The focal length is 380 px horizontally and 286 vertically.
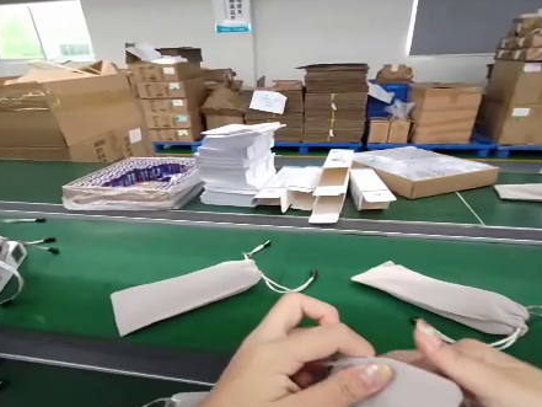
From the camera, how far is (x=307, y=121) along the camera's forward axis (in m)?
3.265

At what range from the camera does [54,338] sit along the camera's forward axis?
1.353 ft

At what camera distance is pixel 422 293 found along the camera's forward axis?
1.446 feet

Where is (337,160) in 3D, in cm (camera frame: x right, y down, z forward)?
(12.8, -11.0, 73.9)

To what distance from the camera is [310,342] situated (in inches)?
7.55

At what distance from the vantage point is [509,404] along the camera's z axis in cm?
18.4

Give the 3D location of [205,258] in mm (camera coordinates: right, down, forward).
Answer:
(-97, 109, 571)

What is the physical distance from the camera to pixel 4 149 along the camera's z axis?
1.200 metres

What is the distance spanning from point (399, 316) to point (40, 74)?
1.380 metres

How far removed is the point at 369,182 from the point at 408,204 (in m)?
0.090

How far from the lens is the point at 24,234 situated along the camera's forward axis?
65.6 centimetres

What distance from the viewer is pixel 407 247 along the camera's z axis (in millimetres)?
584

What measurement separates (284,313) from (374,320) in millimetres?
256

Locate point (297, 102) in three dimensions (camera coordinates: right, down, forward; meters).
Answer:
(0.223, -1.135, 3.234)

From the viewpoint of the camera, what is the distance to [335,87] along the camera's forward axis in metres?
3.124
